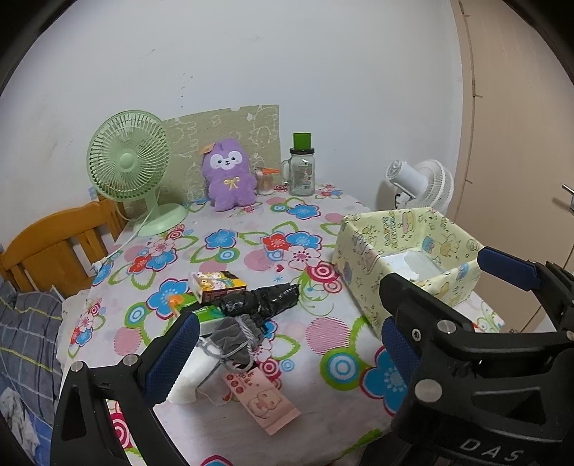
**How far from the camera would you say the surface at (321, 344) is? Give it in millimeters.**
254

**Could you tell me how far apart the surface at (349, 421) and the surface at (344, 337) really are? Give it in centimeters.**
11

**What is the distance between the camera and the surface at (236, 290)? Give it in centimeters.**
30

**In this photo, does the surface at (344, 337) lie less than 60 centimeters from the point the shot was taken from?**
yes

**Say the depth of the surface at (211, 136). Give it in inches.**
23

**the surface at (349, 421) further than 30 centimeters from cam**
no

